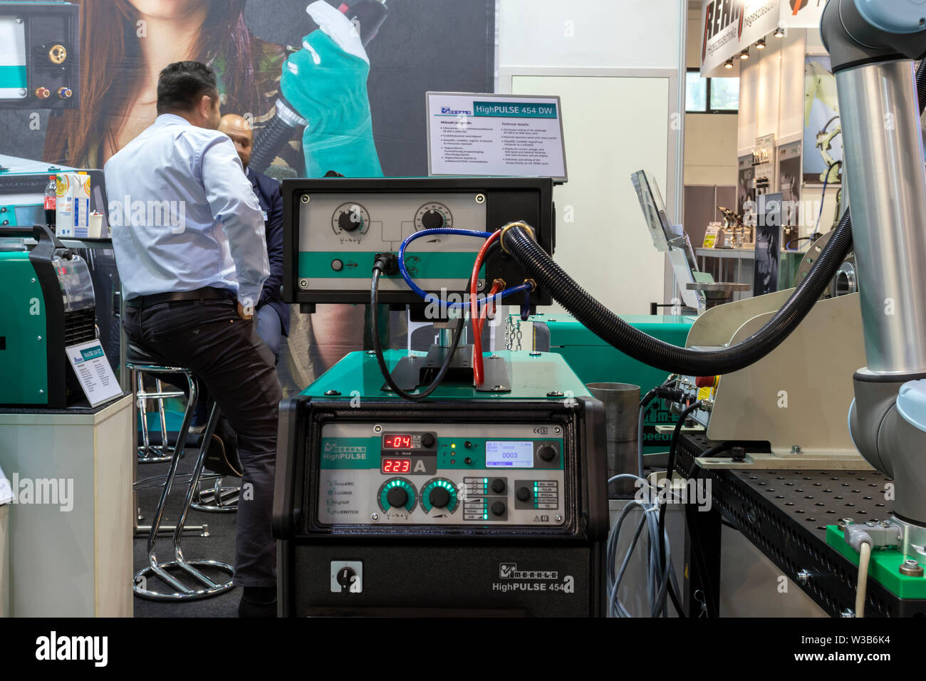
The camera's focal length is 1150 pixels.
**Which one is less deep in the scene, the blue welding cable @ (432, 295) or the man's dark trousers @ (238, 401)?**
blue welding cable

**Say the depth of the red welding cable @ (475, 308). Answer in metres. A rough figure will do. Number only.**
1.77

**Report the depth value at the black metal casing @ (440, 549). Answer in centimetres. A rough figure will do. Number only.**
175

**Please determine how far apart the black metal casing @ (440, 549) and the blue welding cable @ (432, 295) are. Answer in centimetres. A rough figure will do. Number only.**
40

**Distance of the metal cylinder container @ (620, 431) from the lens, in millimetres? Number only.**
2585

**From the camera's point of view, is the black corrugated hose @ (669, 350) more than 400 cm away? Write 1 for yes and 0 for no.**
0

